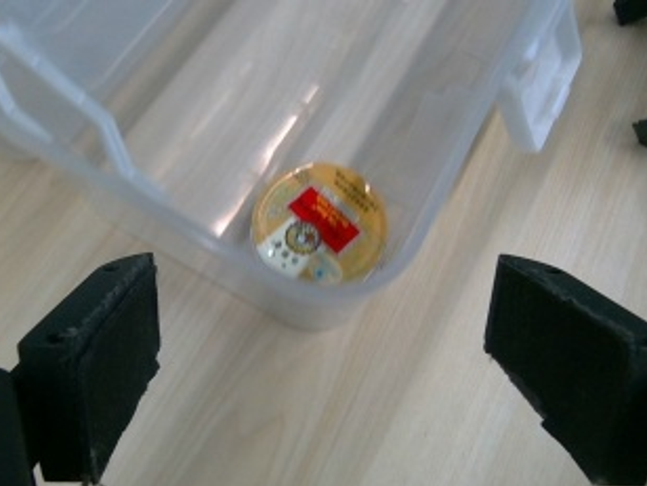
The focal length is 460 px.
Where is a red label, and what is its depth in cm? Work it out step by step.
Location: (320, 224)
Edge pixels: (299, 196), (350, 243)
Span in the image = √((350 − 299)² + (243 − 196)²) = 69 px
Physical span ≈ 3.7 cm
Distance = focal length × physical span / span in the image = 460 × 3.7 / 69 = 24.7 cm
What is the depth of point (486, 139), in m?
0.281
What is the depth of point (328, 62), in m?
0.301
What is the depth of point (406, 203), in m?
0.268
